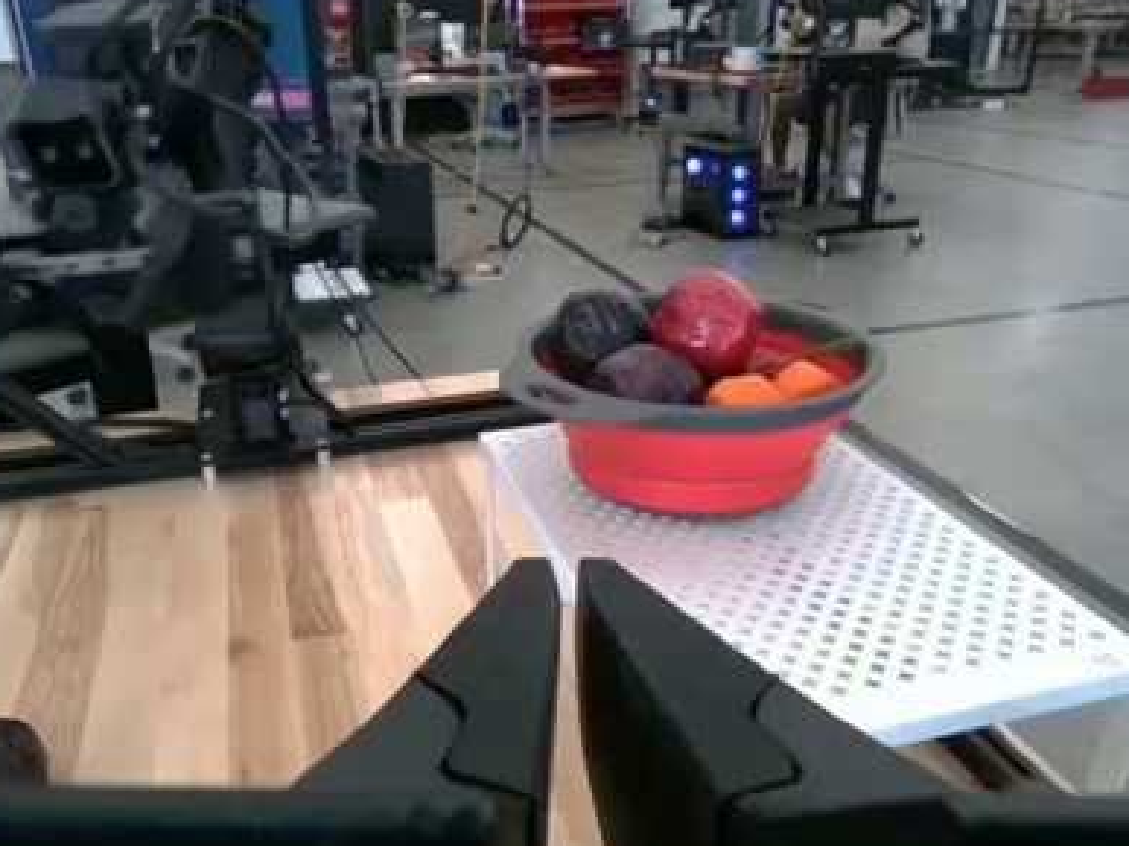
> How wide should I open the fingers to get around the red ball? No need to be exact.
around 6 cm
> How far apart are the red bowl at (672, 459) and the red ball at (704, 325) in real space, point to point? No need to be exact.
around 8 cm
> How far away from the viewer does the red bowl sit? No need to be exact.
around 48 cm
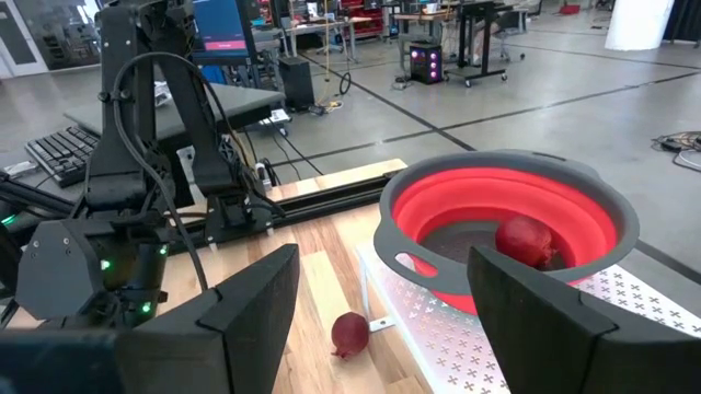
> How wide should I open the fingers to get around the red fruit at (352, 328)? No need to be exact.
around 4 cm
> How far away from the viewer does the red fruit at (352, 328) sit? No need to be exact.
around 42 cm
